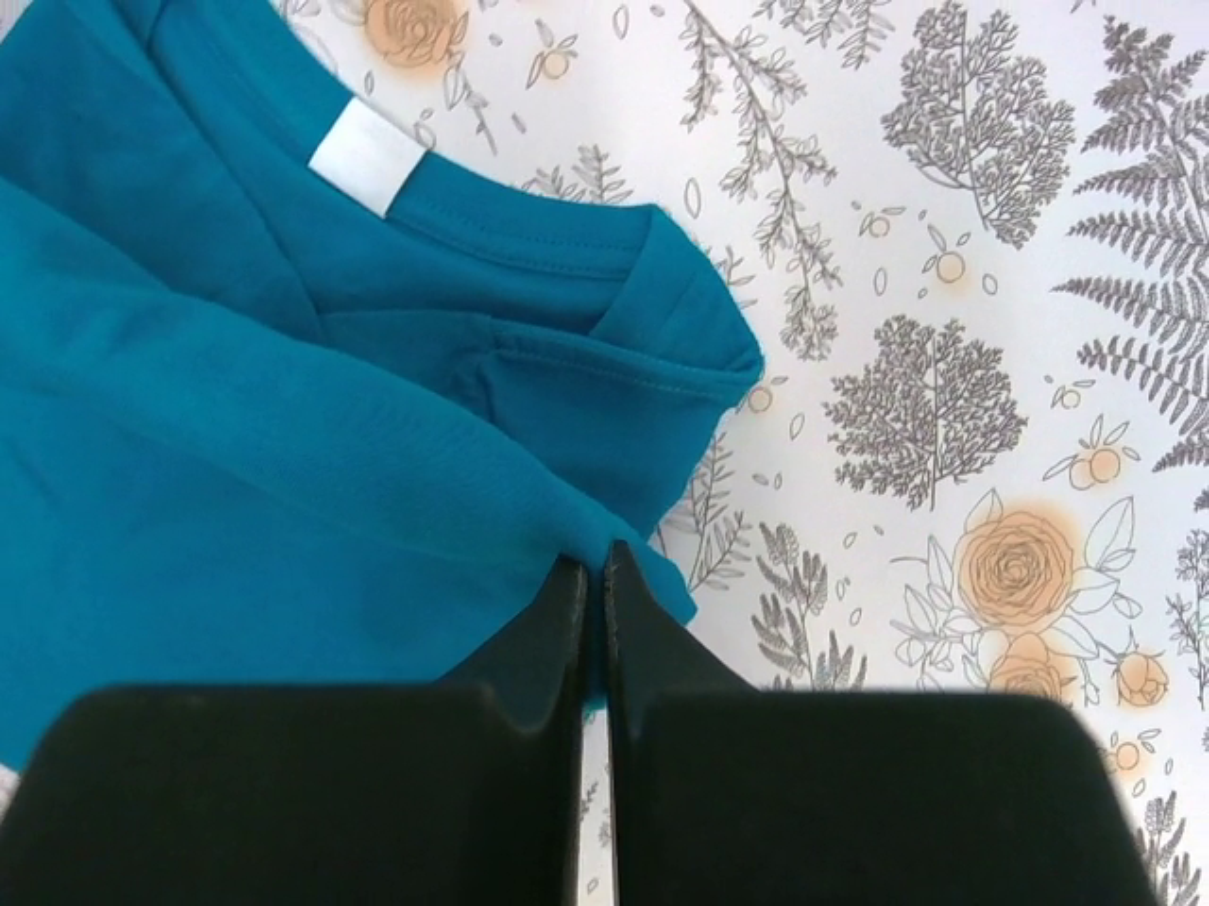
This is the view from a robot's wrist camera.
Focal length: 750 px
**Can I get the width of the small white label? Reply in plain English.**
About 2.6cm, judging by the image.

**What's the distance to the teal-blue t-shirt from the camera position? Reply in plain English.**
Its depth is about 14.4cm.

